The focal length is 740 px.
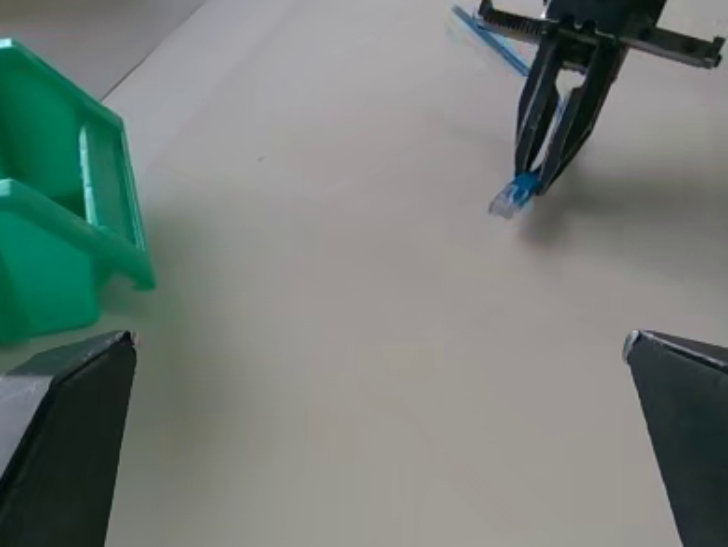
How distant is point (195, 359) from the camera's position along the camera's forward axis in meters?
0.281

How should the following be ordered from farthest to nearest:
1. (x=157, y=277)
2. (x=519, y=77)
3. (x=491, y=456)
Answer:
(x=519, y=77), (x=157, y=277), (x=491, y=456)

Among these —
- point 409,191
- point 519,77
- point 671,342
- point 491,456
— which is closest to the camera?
point 671,342

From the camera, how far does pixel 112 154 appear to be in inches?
12.91

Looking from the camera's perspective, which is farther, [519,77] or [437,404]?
[519,77]

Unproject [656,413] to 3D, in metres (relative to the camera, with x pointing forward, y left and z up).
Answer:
(0.098, -0.038, -0.019)

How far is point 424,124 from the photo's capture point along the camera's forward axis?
411 millimetres

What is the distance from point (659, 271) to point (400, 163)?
0.135 meters

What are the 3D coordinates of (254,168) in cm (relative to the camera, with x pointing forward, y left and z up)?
(37.5, 5.6, 5.3)

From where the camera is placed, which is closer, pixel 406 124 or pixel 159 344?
pixel 159 344

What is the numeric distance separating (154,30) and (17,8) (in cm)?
10.4

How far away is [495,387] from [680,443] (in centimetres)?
18.9

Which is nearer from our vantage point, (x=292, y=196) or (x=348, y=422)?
(x=348, y=422)

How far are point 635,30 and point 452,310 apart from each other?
0.150m

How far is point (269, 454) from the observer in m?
0.252

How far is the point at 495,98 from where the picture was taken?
1.419 ft

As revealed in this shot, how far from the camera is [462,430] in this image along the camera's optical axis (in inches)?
10.36

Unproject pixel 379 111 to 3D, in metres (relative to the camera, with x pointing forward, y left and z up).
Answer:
(0.419, -0.008, 0.091)

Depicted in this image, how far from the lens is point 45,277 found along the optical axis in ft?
0.868

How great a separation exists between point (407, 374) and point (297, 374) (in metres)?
0.042

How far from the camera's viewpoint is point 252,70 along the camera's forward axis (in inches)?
17.73

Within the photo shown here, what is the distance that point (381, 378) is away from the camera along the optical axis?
27.9cm
